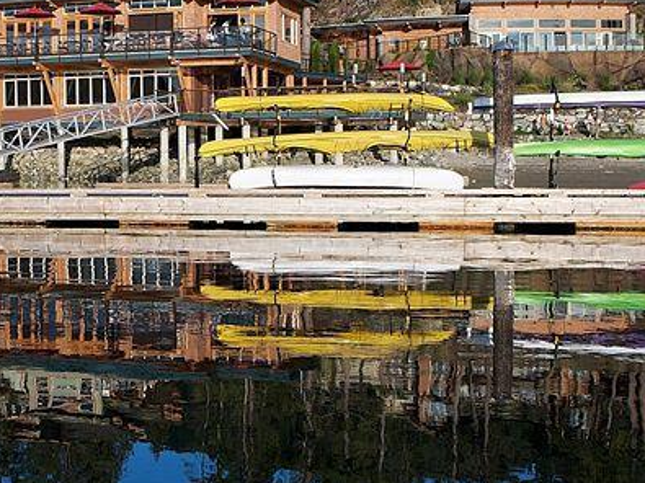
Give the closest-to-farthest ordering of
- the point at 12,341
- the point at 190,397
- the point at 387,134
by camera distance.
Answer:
the point at 190,397 < the point at 12,341 < the point at 387,134

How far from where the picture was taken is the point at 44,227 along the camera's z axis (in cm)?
3471

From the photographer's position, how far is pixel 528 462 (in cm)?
1184

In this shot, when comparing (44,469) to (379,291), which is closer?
(44,469)

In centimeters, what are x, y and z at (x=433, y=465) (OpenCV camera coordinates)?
(105, 219, 1165)

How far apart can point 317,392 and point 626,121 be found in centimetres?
4114

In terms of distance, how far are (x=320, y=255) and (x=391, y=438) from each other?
52.5ft

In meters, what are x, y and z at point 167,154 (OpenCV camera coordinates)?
(-6.05, -3.40, 44.01)

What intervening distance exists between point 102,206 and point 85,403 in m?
20.7

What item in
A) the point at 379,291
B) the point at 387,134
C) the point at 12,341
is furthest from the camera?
the point at 387,134

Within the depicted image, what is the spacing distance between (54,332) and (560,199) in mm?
17304

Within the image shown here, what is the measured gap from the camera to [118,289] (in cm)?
2307

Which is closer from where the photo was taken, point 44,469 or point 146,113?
point 44,469

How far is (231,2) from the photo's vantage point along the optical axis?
163ft

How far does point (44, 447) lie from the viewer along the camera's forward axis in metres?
12.0

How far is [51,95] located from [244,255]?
23697 mm

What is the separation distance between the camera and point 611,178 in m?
42.7

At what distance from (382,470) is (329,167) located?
25206 mm

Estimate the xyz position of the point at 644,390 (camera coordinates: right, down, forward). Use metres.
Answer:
(3.83, 1.78, 14.80)

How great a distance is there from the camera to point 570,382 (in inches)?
596

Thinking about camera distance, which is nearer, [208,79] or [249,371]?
[249,371]

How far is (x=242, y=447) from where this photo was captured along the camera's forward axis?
40.1 feet

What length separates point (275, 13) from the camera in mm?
50452
